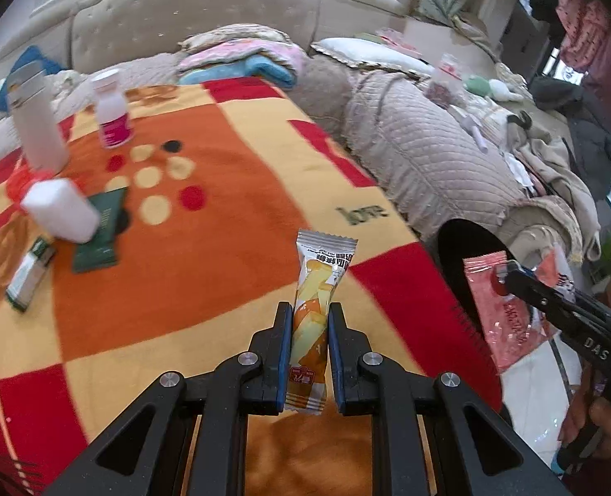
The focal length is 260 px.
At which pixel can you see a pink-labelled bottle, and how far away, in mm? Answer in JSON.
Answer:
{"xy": [112, 111], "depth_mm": 220}

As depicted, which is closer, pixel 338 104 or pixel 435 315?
pixel 435 315

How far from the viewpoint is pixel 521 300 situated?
0.146m

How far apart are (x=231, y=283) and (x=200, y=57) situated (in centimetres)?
94.7

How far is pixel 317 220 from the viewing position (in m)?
0.237

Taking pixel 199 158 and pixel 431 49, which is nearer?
pixel 199 158

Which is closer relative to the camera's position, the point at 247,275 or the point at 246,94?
the point at 247,275

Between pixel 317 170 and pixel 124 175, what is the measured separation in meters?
0.225

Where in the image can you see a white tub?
[61,210]

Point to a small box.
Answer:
(29, 275)

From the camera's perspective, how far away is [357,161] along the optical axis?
3.689 feet

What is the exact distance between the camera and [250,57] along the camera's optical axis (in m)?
0.707

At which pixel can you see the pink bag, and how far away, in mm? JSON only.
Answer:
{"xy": [503, 310], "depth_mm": 150}

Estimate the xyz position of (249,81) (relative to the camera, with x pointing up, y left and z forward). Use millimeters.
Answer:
(332, 113, 425)

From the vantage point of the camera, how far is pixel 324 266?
12.2 cm

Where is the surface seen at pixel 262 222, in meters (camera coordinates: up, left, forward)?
(0.022, 0.038, 0.222)

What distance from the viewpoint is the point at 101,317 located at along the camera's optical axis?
14.6 cm

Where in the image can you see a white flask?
(36, 119)

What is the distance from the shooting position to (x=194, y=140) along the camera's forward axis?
0.279 metres

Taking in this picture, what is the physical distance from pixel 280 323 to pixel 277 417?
8.7 cm

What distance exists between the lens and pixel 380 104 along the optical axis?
3.046ft

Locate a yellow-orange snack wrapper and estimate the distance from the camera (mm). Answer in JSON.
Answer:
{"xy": [318, 293], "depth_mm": 113}

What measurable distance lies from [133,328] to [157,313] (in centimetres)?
2.4
